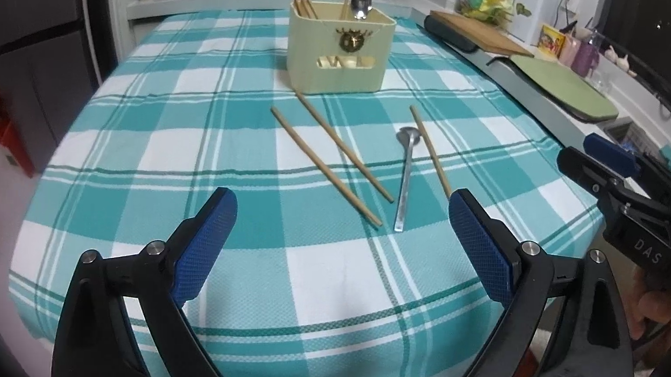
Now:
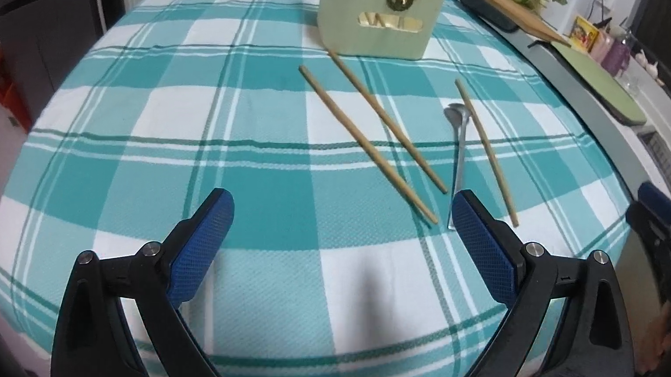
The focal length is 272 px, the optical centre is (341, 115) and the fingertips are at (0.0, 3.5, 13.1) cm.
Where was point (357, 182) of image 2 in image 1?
[316, 197]
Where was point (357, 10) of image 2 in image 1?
[316, 55]
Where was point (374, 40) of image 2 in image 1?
[334, 79]
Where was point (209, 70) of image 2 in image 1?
[197, 115]
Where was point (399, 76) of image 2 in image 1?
[357, 108]
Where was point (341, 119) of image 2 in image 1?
[304, 149]
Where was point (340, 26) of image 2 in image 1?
[303, 70]
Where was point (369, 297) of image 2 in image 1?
[326, 283]
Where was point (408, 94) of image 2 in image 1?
[364, 123]
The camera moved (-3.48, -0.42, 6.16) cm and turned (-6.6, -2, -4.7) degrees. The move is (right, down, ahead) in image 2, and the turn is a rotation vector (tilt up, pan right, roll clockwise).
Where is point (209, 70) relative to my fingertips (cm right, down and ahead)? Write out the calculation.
In image 1: (197, 115)
Lens distortion: too large to triangulate
Depth by eye ~ 29.1 cm
Right of the camera ~ -15.6 cm
Down from the camera ~ -5.3 cm
From the fingertips = (right, down, depth) - fingertips = (-15.6, -5.3, 29.1) - (0.0, 3.5, 13.1) = (-15.6, -8.8, 16.0) cm
Between the fingers? no
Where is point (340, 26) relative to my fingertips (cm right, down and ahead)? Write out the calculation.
In image 1: (303, 70)
Lens distortion: small
With the camera's turn undone = (303, 70) rotated by (6.6, 2, 4.7) degrees = (317, 35)
Parallax in x = 317 - 340 = -23 px
Pixels from centre = 317 - 341 = -24 px
Depth = (focal length * move right - pixels from centre * move ahead) / parallax = (272 * (-3.48) - (-24) * 6.16) / (-23) = (-946.56 - (-147.84)) / (-23) = -798.72 / (-23) = 34.7 cm
Right of the camera ~ -0.1 cm
Down from the camera ~ -11.8 cm
From the fingertips = (right, down, depth) - fingertips = (-0.1, -11.8, 34.7) - (0.0, 3.5, 13.1) = (-0.1, -15.3, 21.6) cm
Between the fingers? no
